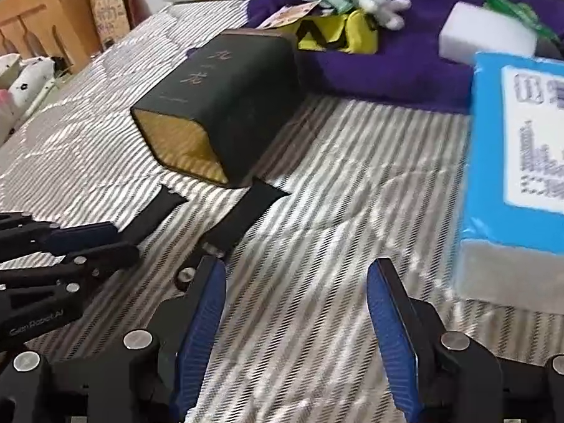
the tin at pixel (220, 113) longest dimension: 13.6 centimeters.
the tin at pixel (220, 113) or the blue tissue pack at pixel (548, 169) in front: The blue tissue pack.
